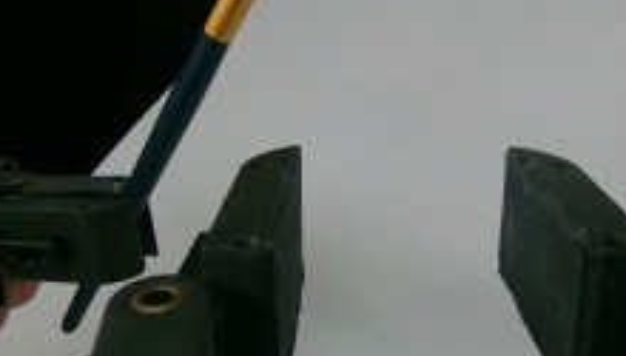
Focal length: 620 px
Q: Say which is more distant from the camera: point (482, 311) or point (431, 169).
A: point (431, 169)
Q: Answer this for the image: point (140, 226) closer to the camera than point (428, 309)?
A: Yes.
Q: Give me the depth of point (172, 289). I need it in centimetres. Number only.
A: 7.4
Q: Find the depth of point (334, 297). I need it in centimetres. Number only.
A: 27.7
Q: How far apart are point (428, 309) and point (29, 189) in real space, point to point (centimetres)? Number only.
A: 14.7
